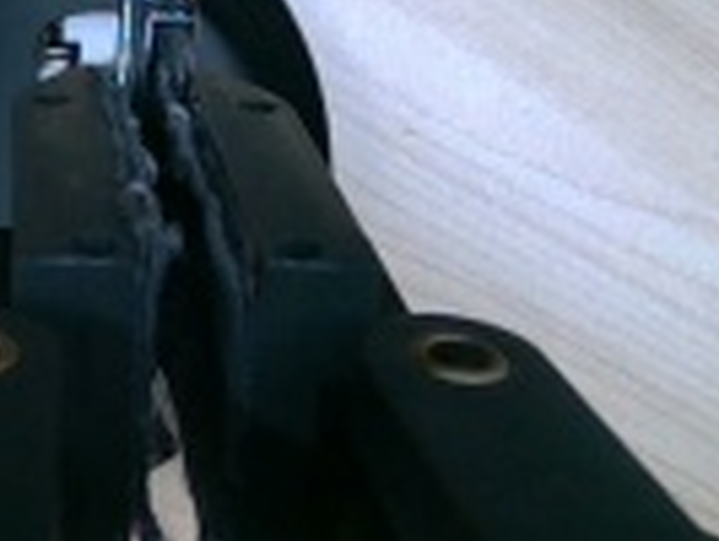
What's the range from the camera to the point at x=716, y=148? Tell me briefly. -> It's roughly 33.0 cm from the lens.
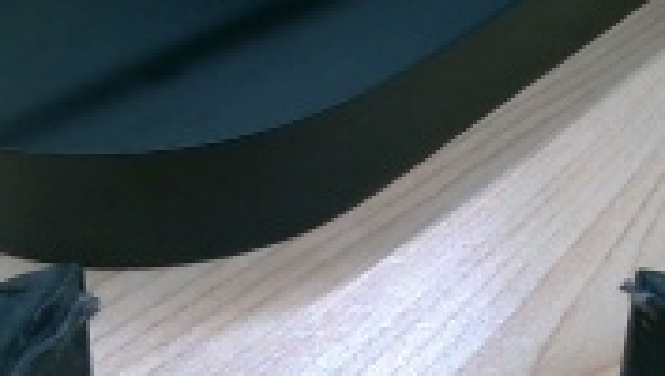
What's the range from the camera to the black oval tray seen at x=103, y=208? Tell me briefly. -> It's roughly 15.1 cm from the lens.
